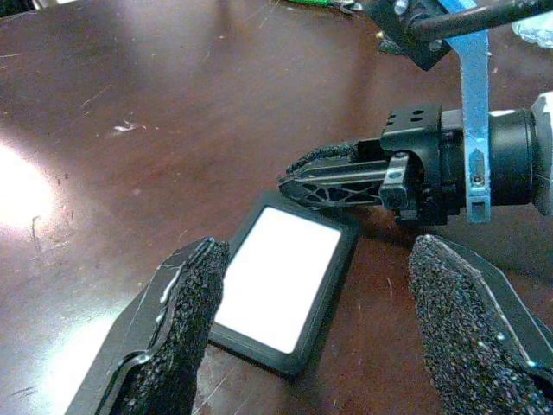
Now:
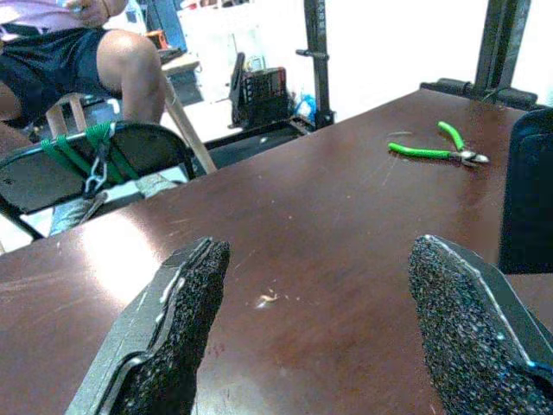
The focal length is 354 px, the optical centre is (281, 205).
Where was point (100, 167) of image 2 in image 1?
out of view
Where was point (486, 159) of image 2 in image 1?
[361, 8]
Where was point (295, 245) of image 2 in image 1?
[158, 81]
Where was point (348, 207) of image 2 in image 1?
[220, 47]
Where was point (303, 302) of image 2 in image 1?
[163, 131]
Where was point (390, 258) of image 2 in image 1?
[258, 91]
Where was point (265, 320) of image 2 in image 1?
[119, 149]
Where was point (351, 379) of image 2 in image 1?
[208, 192]
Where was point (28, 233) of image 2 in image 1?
out of view
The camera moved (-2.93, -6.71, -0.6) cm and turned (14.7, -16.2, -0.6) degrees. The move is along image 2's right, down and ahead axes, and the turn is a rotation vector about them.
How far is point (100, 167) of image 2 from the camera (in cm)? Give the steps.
Same point in image 1: out of view, so can't triangulate
Estimated depth ≈ 72.4 cm
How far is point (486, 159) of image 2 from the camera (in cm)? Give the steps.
Same point in image 1: (361, 8)
Lens distortion: small
With the camera's turn undone = (361, 8) rotated by (-14.7, 16.2, 0.6) degrees = (463, 102)
Disparity in y = 102 − 159 = -57 px
Pixels from centre = 102 − 205 = -103 px
Depth = (focal length × move down − pixels from centre × move ahead) ÷ disparity = (354 × (-6.71) − (-103) × (-0.6)) ÷ (-57) = (-2375.34 − 61.8) ÷ (-57) = -2437.14 ÷ (-57) = 42.8 cm
